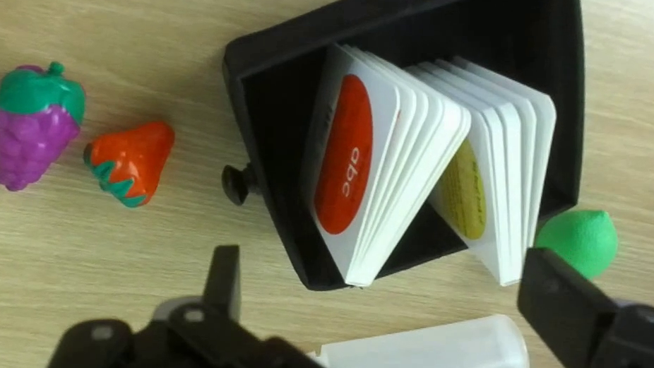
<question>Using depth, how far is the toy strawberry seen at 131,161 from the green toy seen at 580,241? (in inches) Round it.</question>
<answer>Roughly 12 in.</answer>
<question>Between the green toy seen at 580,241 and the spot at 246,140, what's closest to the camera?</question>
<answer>The spot at 246,140.</answer>
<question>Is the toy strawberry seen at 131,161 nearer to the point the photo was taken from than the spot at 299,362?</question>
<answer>No.</answer>
